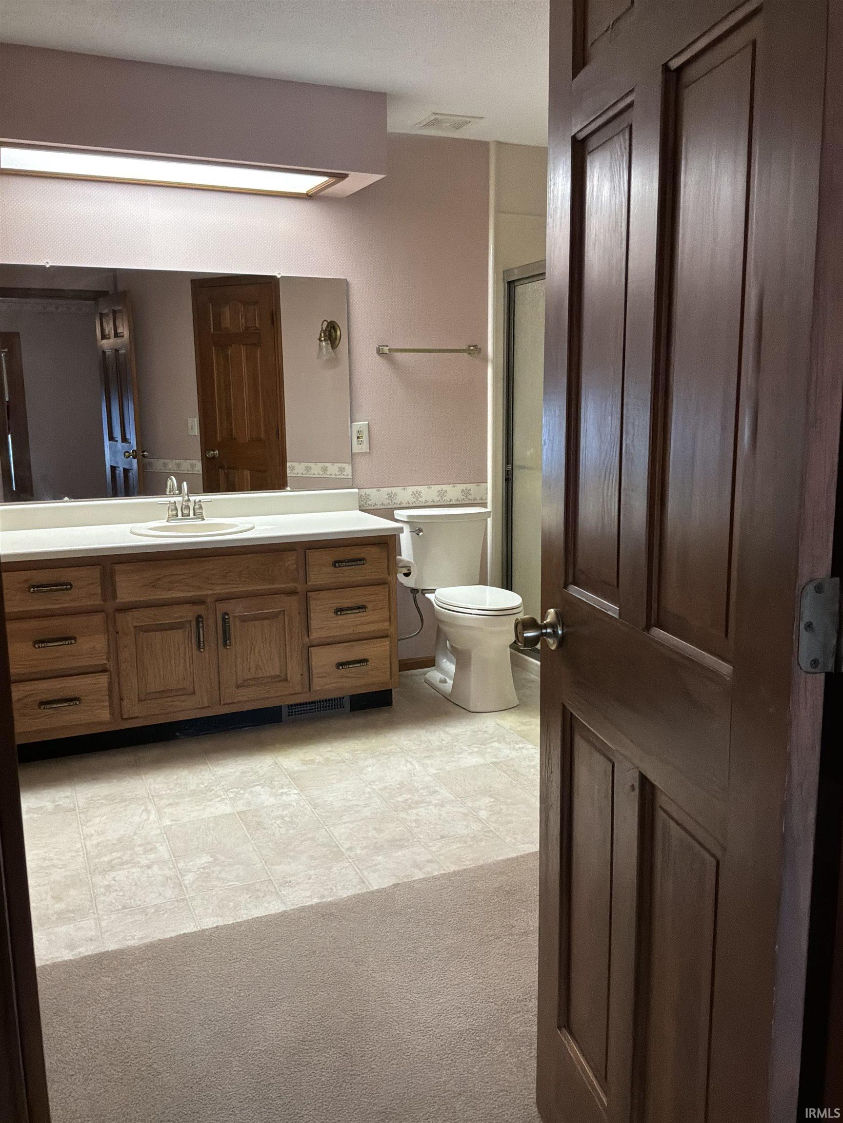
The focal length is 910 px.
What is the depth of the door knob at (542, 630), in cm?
145.0
